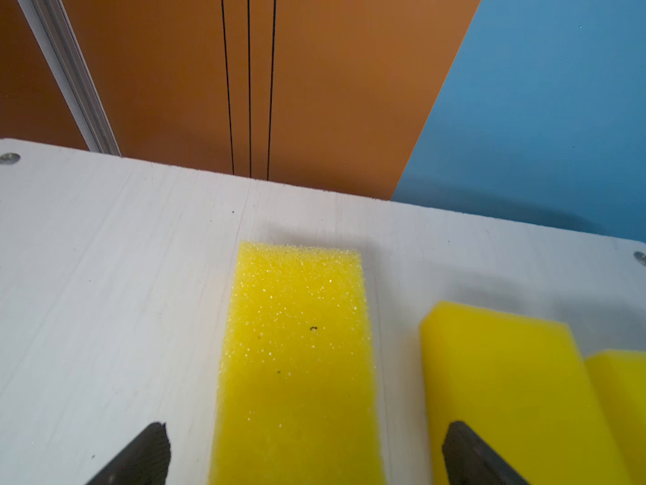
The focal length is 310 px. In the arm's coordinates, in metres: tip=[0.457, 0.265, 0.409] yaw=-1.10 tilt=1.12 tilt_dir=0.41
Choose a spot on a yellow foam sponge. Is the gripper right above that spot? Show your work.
Yellow foam sponge: pixel (298, 480)
Going straight down, the gripper lands at: (305, 451)
Gap right in the picture ≈ -0.002 m
Gap up in the picture ≈ -0.009 m
Picture right, in the arm's axes = (cos(yaw), sin(yaw)) = (cos(-1.10), sin(-1.10)) = (0.454, -0.891)
Picture up, in the arm's axes = (-sin(yaw), cos(yaw)) = (0.891, 0.454)
Move = gap right × picture right + gap up × picture up = -0.002 × (0.454, -0.891) + (-0.009) × (0.891, 0.454) = (-0.009, -0.002) m
Target = tip + move = (0.457, 0.265) + (-0.009, -0.002) = (0.448, 0.263) m
Length of the move = √((-0.009)² + (-0.002)²) = 0.009 m
Lined up (within 0.02 m)? 0.009 < 0.02, so yes
